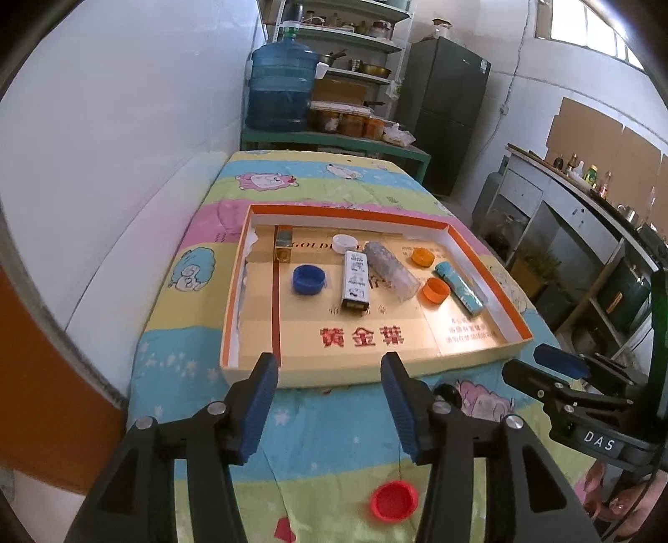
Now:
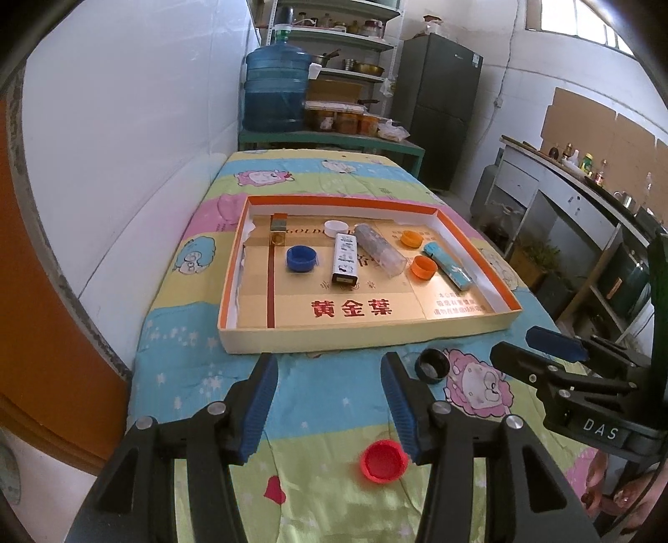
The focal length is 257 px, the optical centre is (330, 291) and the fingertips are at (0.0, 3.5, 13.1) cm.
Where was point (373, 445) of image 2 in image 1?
[383, 485]
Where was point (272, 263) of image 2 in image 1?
[277, 283]
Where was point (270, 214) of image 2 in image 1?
[274, 224]
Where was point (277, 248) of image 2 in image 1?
[282, 265]
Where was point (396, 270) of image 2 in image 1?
[408, 293]
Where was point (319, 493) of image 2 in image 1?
[329, 531]
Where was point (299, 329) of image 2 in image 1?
[307, 361]
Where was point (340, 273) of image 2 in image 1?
[351, 299]
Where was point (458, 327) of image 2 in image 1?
[469, 356]
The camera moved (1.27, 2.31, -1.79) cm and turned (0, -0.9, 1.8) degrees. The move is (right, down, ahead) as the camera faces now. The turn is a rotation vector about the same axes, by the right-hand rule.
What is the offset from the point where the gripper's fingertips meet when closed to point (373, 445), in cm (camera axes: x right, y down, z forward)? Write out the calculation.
In image 1: (383, 485)
Lens distortion: too large to triangulate
Depth ≈ 14.4 cm
Right of the camera ≈ 2.8 cm
Down from the camera ≈ 10.0 cm
From the fingertips = (right, down, depth) - fingertips = (2.8, 10.0, 14.4) - (0.0, 3.5, 13.1) = (2.8, 6.5, 1.3) cm
Between the fingers? no
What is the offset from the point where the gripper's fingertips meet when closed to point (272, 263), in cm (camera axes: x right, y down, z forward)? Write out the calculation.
In image 1: (277, 283)
Lens distortion: small
Corrected for the turn = (277, 283) rotated by (0, 0.9, -1.8) degrees = (281, 285)
Shift in y = 285 - 263 = 22 px
Pixels from centre = 285 - 291 = -6 px
Depth = (focal length × move down - pixels from centre × move ahead) / shift = (257 × 2.31 - (-6) × (-1.79)) / 22 = (593.67 - 10.74) / 22 = 582.93 / 22 = 26.5 cm
Right of the camera = (x - centre x) × depth / focal length = (272 - 330) × 26.5 / 257 = -6.0 cm
Down from the camera = (y - centre y) × depth / focal length = (263 - 291) × 26.5 / 257 = -2.9 cm
From the fingertips = (right, down, depth) - fingertips = (-6.0, -2.9, 26.5) - (0.0, 3.5, 13.1) = (-6.0, -6.4, 13.4) cm
Between the fingers? no
